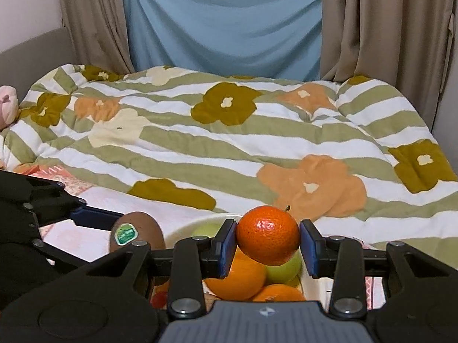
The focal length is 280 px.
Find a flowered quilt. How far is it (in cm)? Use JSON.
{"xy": [347, 154], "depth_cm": 75.8}
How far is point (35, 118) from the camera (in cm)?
84.6
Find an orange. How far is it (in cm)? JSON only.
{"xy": [266, 232], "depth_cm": 12.3}
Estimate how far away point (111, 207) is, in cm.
37.8
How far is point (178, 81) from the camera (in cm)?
114.9
